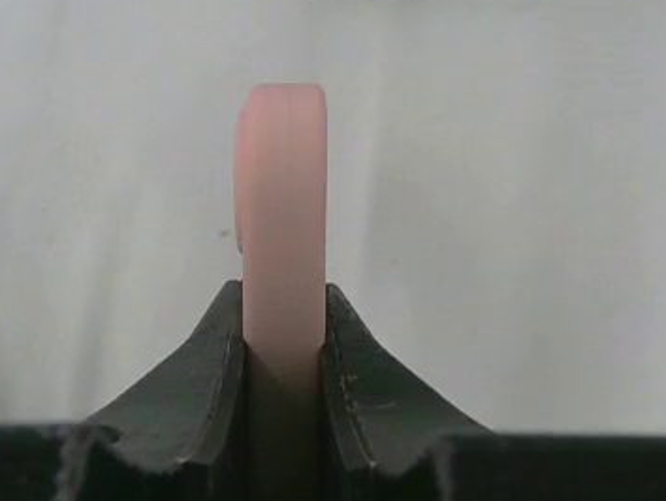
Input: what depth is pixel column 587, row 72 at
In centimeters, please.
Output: That's 39.8 cm.
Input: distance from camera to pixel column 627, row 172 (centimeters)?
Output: It's 38.3 cm away.
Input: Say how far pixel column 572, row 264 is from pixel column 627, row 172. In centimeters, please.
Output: Somewhere around 5.6 cm.
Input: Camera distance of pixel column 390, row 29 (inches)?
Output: 16.6 in from the camera.
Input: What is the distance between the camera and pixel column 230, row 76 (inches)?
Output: Pixel column 230, row 76 sits about 16.9 in away.
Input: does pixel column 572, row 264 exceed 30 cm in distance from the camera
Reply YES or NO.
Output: YES
